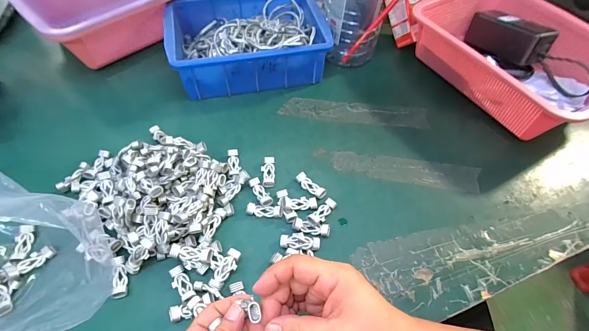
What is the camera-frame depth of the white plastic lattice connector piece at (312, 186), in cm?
38.6
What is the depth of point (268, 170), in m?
0.39
